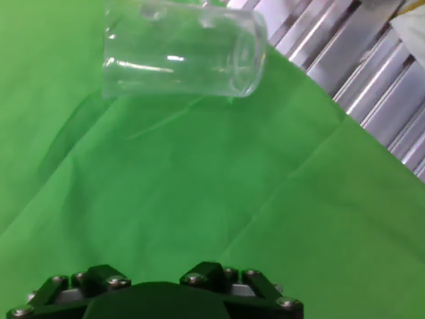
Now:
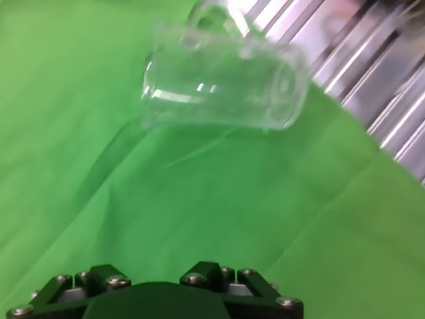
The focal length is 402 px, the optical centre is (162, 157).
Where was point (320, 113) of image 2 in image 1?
[284, 81]
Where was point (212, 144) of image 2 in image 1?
[177, 114]
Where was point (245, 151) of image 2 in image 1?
[210, 121]
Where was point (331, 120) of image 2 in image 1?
[295, 88]
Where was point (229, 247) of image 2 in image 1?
[195, 217]
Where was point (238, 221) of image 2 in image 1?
[204, 191]
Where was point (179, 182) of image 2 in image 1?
[144, 154]
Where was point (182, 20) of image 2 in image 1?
out of view
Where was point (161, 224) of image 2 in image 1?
[127, 196]
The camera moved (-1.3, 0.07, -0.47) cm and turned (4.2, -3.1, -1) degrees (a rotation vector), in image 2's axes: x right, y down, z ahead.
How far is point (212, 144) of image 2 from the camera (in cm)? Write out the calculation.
Match in image 1: (177, 114)
Lens distortion: small
With the camera's turn undone = (177, 114) rotated by (-4.2, 3.1, 1) degrees = (199, 144)
Shift in x = 199 - 212 = -13 px
Pixels from centre = 199 - 162 = 37 px
Depth = (focal length * move right - pixels from centre * move ahead) / shift = (402 * (-1.3) - 37 * (-0.47)) / (-13) = (-522.6 - (-17.39)) / (-13) = -505.21 / (-13) = 38.9 cm
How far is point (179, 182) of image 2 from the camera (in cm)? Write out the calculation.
Match in image 1: (144, 154)
Lens distortion: small
With the camera's turn undone = (144, 154) rotated by (-4.2, 3.1, 1) degrees = (166, 183)
Shift in x = 166 - 179 = -13 px
Pixels from centre = 166 - 162 = 4 px
Depth = (focal length * move right - pixels from centre * move ahead) / shift = (402 * (-1.3) - 4 * (-0.47)) / (-13) = (-522.6 - (-1.88)) / (-13) = -520.72 / (-13) = 40.1 cm
